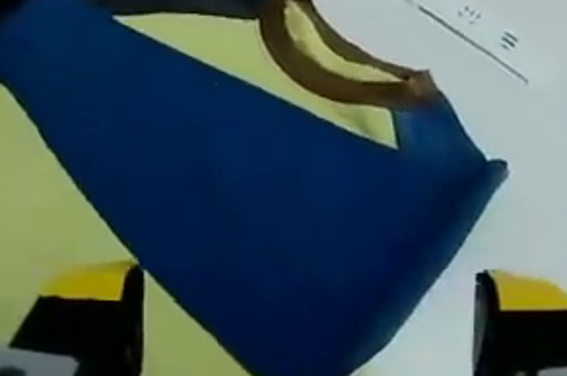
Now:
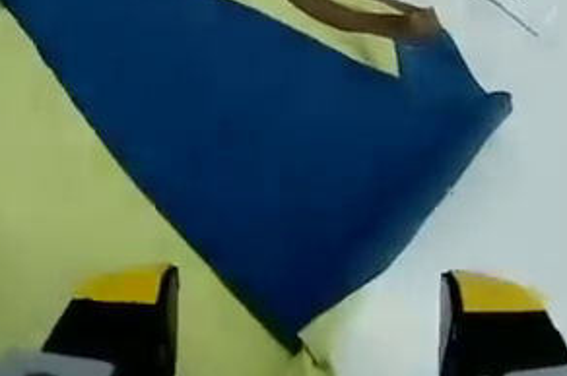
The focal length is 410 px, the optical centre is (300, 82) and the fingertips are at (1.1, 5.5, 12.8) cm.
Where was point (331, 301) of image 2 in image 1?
out of view
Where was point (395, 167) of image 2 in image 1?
[395, 244]
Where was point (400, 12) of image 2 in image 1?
[397, 79]
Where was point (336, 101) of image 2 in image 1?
[336, 179]
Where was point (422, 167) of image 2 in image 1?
[422, 241]
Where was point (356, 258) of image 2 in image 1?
[360, 335]
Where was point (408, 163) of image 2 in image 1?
[408, 238]
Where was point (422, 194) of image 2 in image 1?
[422, 269]
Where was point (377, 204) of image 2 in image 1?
[379, 282]
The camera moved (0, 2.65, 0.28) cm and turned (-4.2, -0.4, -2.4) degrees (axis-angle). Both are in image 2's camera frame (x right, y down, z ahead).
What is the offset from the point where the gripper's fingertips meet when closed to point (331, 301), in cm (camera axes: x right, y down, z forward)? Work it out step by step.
Match in image 1: out of view, so can't triangulate
Estimated depth ≈ 14.7 cm
Right of the camera ≈ 1.2 cm
Down from the camera ≈ 8.8 cm
Offset = (right, down, depth) − fingertips = (1.2, 8.8, 14.7) − (1.1, 5.5, 12.8) = (0.1, 3.3, 1.9) cm
If I closed now, would that point be between the fingertips? no
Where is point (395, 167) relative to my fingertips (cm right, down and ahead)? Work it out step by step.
Match in image 1: (395, 244)
Lens distortion: too large to triangulate
Estimated depth ≈ 19.1 cm
Right of the camera ≈ 4.5 cm
Down from the camera ≈ 4.1 cm
Offset = (right, down, depth) − fingertips = (4.5, 4.1, 19.1) − (1.1, 5.5, 12.8) = (3.4, -1.4, 6.3) cm
If I closed now, would that point be between the fingertips? no
